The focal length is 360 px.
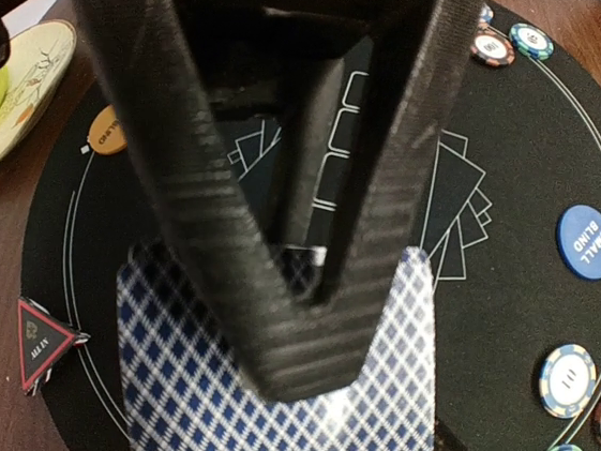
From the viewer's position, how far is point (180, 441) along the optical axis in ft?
0.159

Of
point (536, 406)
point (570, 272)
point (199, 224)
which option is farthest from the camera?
point (570, 272)

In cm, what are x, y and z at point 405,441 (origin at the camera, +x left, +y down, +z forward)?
(-2.0, 4.2, 6.0)

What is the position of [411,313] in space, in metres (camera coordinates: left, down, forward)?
(-0.022, 0.017, 0.067)

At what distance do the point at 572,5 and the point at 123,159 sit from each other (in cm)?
46.2

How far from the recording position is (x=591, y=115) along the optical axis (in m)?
0.211

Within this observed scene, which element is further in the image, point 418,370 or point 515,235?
point 515,235

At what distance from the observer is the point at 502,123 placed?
213 mm

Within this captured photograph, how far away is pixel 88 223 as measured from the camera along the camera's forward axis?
21.6 centimetres

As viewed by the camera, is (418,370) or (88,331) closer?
(418,370)

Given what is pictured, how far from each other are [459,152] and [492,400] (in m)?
0.147

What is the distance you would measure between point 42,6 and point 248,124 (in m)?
0.413

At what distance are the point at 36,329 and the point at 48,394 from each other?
4.4 cm

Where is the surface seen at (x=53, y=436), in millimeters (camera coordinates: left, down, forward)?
(163, 135, 169)

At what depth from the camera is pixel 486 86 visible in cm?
22.5

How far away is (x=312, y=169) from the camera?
0.098 m

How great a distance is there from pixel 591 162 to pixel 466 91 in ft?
0.349

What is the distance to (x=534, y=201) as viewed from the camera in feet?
0.629

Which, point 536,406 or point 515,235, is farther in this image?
point 515,235

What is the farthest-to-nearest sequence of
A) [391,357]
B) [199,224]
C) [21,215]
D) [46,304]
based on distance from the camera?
1. [21,215]
2. [46,304]
3. [391,357]
4. [199,224]

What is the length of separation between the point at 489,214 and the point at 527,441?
0.436 ft

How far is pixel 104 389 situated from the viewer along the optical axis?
17.6 centimetres

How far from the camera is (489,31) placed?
0.783ft
